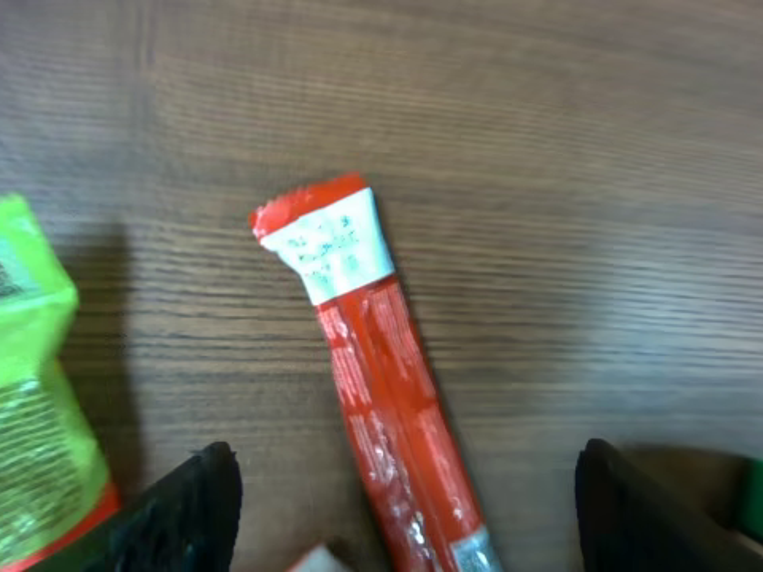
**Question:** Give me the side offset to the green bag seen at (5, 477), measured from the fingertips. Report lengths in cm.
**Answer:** Left 8.7 centimeters

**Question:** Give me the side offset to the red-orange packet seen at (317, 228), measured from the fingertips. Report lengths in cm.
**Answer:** Left 2.5 centimeters

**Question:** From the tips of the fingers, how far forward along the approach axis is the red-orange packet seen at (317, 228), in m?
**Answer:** 0.061 meters

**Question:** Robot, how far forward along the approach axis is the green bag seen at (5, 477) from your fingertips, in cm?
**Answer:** 1.0 centimeters

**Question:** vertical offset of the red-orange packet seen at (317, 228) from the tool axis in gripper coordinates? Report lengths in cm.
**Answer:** Up 2.5 centimeters

